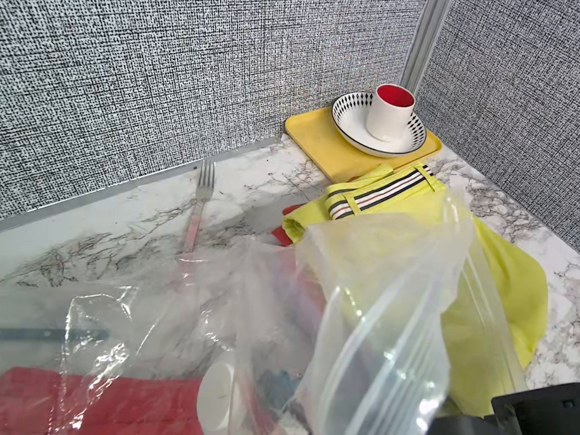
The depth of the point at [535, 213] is 66.0 centimetres.
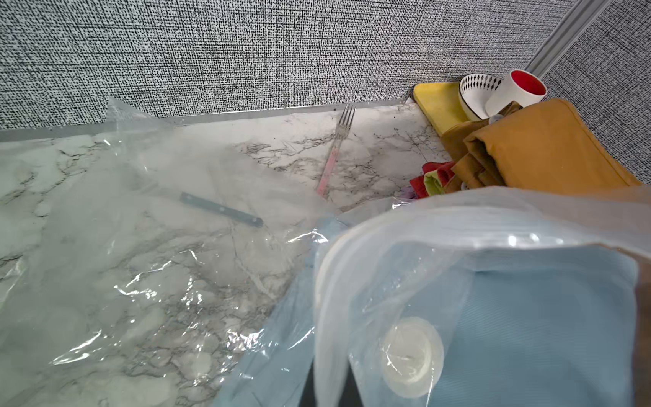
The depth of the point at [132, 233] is 31.2 centimetres.
